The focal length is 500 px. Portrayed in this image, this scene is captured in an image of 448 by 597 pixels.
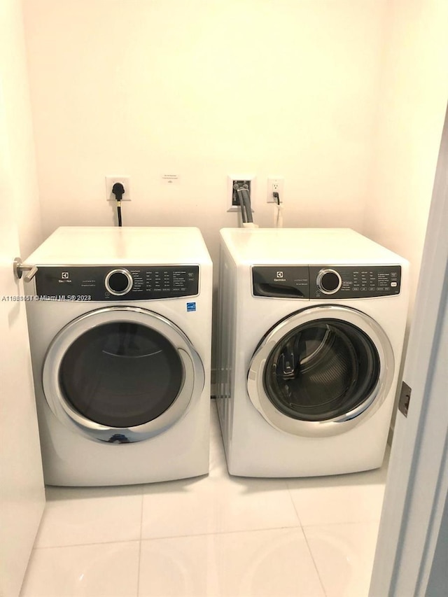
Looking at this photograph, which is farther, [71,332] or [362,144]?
[362,144]

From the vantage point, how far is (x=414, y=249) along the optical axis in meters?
1.76

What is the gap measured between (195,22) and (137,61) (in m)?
0.25

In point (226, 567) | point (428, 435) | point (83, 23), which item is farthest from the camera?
point (83, 23)

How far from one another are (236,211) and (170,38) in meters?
0.68

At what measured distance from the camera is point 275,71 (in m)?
1.91

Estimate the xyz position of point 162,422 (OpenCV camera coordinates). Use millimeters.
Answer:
(-200, 401, 1614)

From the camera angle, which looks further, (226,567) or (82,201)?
(82,201)

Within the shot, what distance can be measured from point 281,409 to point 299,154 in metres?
1.03

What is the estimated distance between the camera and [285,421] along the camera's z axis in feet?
5.41

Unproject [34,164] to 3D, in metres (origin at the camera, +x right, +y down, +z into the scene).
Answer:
(-0.71, -0.50, 1.87)

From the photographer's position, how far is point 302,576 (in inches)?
55.7

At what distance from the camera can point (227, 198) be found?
2.04m

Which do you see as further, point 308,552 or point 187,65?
point 187,65

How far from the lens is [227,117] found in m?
1.94

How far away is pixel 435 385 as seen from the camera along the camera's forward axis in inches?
26.2

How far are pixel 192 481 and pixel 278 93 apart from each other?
58.5 inches

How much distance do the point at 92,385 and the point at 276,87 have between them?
1.30 metres

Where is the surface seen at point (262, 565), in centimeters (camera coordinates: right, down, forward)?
(11, 77, 145)

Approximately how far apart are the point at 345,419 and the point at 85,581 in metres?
0.93

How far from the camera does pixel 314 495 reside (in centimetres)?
172

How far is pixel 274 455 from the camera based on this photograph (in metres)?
1.73

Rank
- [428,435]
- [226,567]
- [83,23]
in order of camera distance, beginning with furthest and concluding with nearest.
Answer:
[83,23]
[226,567]
[428,435]
